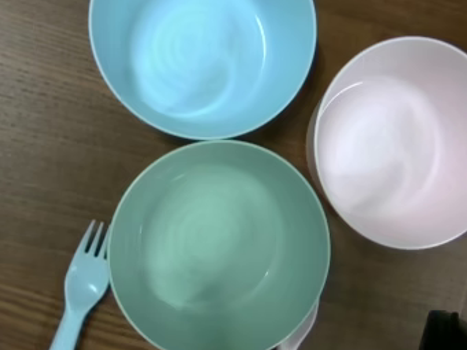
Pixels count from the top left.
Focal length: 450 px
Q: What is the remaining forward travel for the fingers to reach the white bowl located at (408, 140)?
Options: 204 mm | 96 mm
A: 204 mm
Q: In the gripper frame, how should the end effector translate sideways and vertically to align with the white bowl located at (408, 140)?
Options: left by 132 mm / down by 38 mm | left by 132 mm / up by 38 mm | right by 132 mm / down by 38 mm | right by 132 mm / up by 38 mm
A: right by 132 mm / down by 38 mm
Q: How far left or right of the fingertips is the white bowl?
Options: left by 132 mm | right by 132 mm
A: right by 132 mm
